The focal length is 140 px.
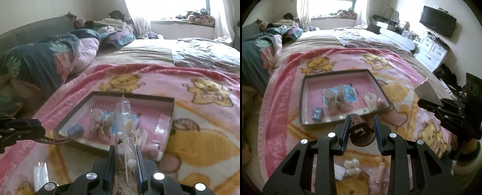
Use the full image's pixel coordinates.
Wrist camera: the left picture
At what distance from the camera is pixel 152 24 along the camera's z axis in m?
2.430

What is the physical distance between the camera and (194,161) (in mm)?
239

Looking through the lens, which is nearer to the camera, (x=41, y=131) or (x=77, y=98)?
(x=41, y=131)

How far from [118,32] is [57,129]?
53.45 inches

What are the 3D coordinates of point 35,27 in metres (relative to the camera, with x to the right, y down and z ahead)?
(-1.086, -0.954, 1.347)

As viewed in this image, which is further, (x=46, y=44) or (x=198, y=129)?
(x=46, y=44)

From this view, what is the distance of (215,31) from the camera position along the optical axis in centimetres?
193.5

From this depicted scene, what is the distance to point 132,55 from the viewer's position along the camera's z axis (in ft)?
3.362

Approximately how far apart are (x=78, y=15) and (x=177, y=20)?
190.3 centimetres

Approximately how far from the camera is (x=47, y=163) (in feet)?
0.975

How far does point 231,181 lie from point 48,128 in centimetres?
55.9

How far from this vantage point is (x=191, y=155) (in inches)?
9.99

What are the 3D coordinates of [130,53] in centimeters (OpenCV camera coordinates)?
(8.7, -36.6, 108.5)

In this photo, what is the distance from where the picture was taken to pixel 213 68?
0.600 m

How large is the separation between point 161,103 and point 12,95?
2.267ft

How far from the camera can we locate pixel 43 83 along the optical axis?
21.42 inches
